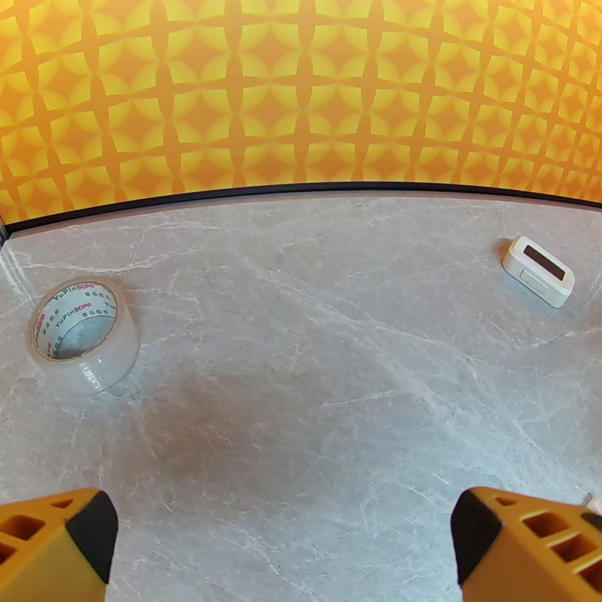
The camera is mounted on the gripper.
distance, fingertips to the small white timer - 39.7 cm.
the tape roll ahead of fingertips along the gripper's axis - 22.9 cm.
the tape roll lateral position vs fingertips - Left: 16.0 cm.
